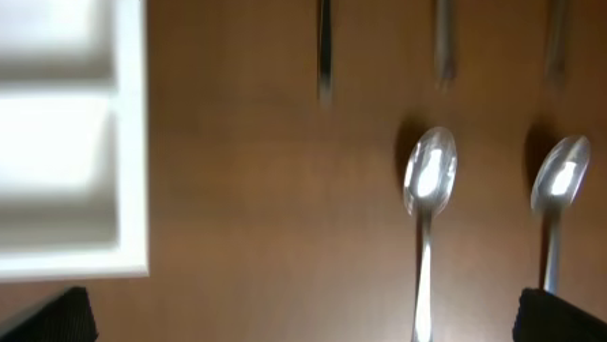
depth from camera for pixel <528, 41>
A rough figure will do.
37 cm.

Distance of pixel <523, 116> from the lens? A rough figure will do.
37 cm.

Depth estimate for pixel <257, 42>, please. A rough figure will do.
34 cm.

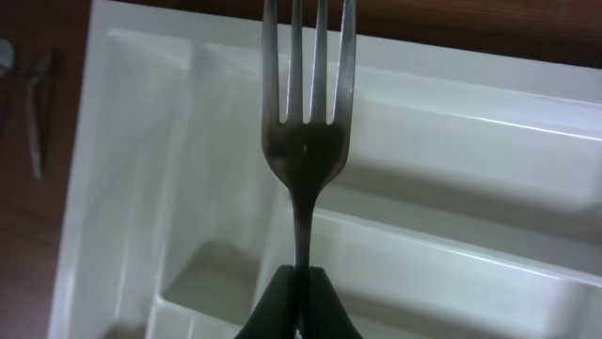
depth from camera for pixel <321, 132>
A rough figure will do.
9 cm.

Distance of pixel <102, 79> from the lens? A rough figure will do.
25 cm.

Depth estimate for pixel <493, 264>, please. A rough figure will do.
23 cm.

